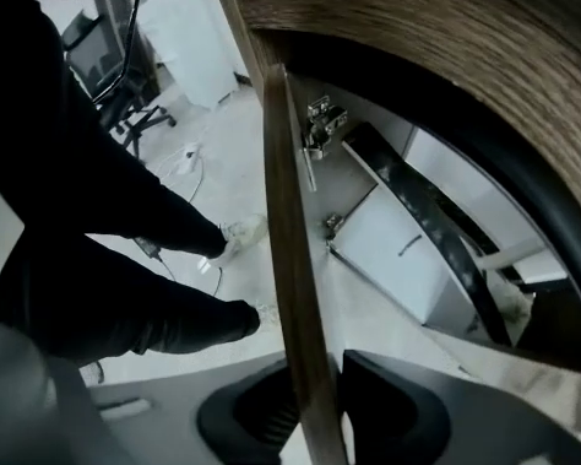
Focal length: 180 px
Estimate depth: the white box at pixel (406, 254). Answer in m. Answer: Somewhere near 0.441 meters.
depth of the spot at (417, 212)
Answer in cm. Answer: Its depth is about 24.0 centimeters.
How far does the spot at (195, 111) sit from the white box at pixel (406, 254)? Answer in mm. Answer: They're about 1640 millimeters apart.
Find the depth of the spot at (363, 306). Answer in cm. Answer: 61.0 centimeters or so.
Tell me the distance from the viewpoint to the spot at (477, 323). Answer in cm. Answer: About 30.8 centimeters from the camera.
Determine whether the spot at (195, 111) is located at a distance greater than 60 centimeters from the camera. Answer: yes
